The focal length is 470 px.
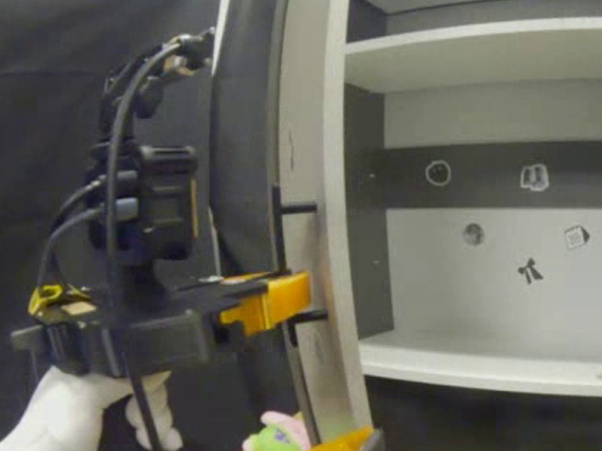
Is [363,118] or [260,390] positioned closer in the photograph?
[363,118]

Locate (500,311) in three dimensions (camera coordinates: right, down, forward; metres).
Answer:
(0.302, 0.152, 0.649)

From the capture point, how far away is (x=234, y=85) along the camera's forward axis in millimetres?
1148

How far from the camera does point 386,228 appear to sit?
751 millimetres

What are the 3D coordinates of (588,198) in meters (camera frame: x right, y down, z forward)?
(0.390, -0.049, 0.546)

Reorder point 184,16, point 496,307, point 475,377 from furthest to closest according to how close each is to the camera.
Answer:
point 184,16
point 496,307
point 475,377

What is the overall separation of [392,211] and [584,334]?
37.8 centimetres

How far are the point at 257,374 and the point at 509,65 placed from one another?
1.021 meters

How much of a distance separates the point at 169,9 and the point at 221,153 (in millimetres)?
474

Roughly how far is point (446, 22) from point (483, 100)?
16.5 centimetres

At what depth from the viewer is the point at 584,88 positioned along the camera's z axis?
0.530 m

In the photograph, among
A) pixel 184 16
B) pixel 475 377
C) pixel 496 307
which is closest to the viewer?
pixel 475 377

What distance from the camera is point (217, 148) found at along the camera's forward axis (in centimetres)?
119.5

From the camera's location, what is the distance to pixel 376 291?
72.4cm

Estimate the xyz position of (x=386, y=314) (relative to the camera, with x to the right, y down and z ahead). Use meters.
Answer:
(0.139, 0.168, 0.752)

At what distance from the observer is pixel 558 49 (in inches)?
16.25

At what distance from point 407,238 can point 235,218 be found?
556 mm

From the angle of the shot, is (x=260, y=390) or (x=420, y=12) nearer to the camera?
(x=420, y=12)

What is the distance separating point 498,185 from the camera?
2.063ft

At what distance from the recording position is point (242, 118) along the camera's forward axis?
1.126 meters

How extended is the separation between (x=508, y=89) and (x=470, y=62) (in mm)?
145

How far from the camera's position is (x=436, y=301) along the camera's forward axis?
716 millimetres
